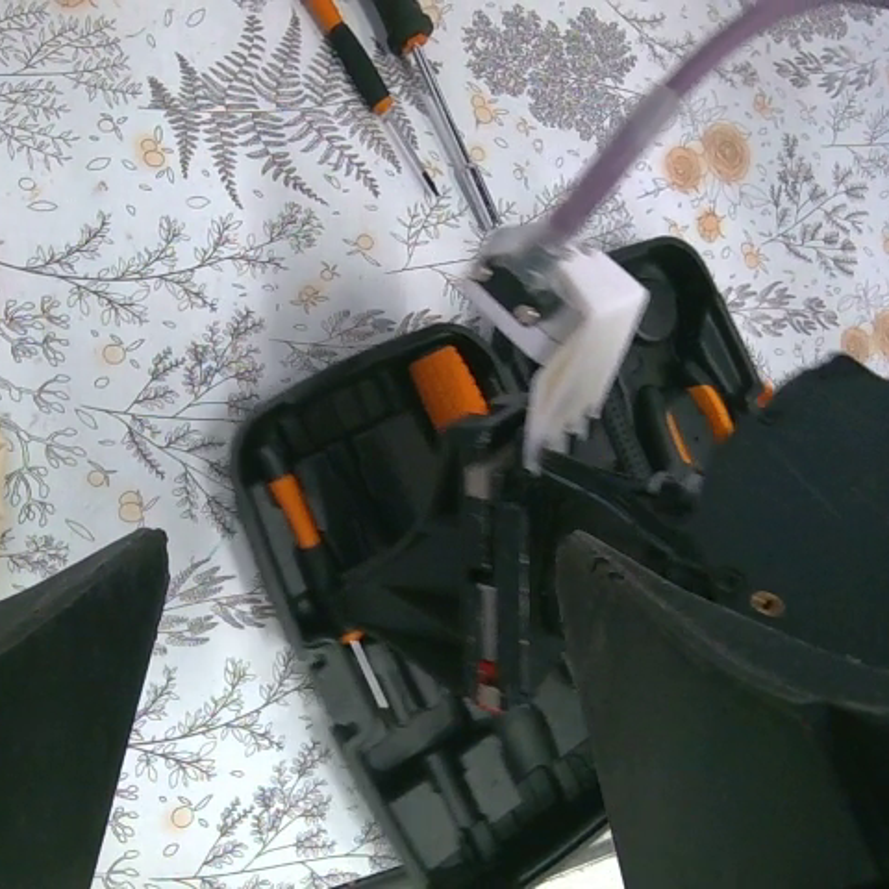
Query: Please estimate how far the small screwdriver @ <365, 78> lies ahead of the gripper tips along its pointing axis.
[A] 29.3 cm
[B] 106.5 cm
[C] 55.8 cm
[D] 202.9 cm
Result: [A] 29.3 cm
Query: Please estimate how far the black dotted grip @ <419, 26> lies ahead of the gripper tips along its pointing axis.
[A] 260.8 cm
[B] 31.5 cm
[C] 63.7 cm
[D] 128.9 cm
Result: [B] 31.5 cm
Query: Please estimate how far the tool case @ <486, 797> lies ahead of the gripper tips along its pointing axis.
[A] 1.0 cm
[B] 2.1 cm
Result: [A] 1.0 cm
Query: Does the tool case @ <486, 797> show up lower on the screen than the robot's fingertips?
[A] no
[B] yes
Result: [B] yes
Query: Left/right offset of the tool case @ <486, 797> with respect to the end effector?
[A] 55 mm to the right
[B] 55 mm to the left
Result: [A] 55 mm to the right
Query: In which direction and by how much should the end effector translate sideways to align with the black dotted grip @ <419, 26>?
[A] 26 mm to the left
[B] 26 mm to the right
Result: [B] 26 mm to the right
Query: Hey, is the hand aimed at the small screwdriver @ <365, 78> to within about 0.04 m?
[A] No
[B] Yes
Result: [B] Yes
